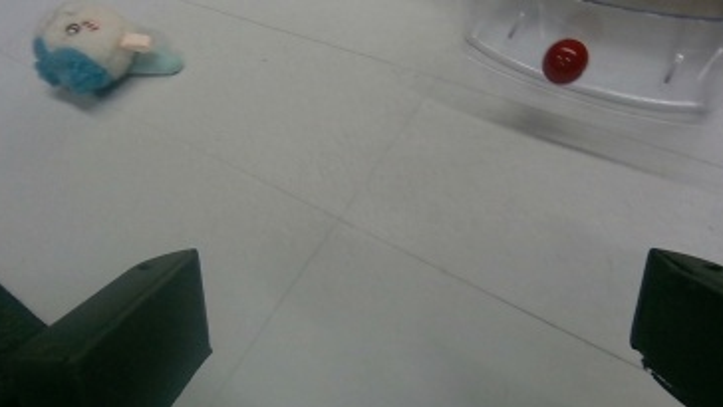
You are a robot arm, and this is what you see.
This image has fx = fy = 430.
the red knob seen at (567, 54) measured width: 1.5 centimetres
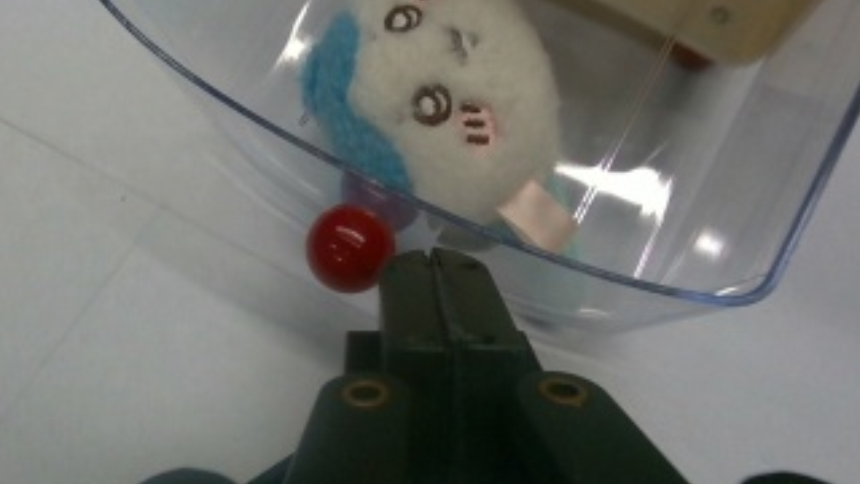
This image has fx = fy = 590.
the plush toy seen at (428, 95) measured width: 5.8 centimetres
